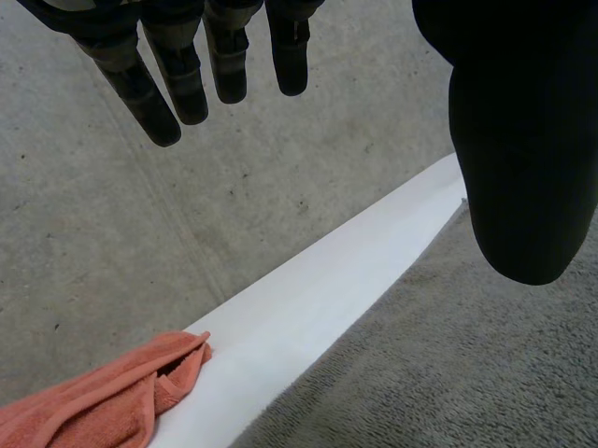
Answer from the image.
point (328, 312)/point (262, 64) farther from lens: Point (262, 64).
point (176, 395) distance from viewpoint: 333 millimetres.
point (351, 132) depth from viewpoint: 753 millimetres.
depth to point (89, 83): 520 millimetres.
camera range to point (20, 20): 483 millimetres.
